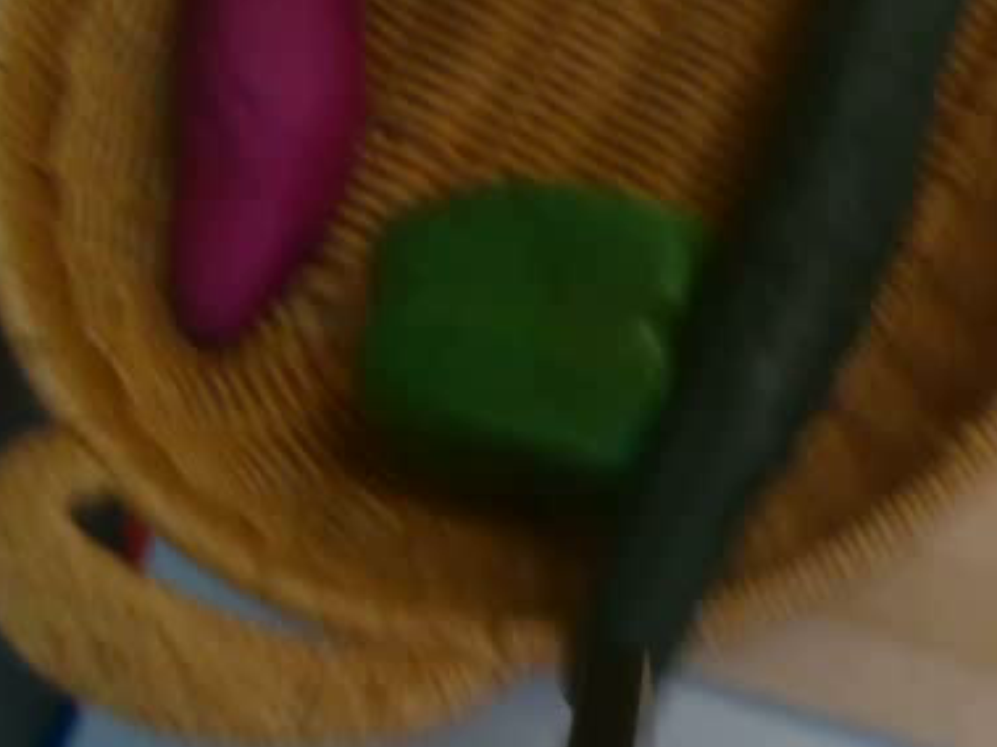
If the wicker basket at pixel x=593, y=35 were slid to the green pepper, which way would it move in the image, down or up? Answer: down
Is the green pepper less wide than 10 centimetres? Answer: Yes.
